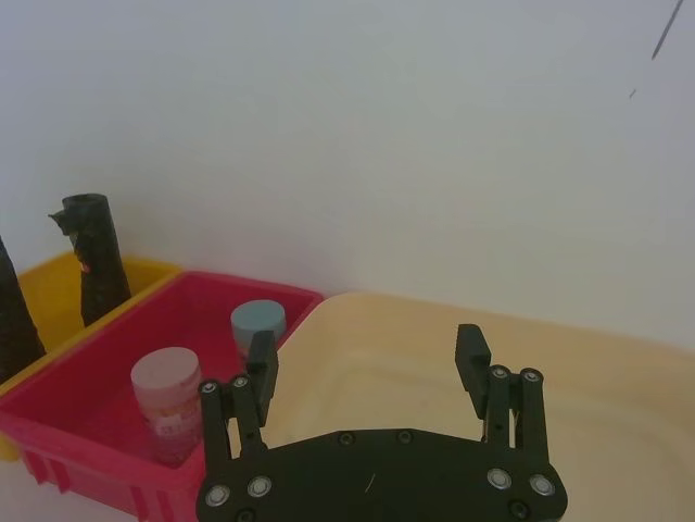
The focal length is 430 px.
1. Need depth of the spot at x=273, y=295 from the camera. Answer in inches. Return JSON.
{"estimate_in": 18.3}
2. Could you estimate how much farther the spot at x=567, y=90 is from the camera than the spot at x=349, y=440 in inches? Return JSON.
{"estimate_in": 8.0}
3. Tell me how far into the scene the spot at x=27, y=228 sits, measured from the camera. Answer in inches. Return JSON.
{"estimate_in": 23.7}
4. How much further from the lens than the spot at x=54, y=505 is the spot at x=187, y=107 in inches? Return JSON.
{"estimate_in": 5.0}
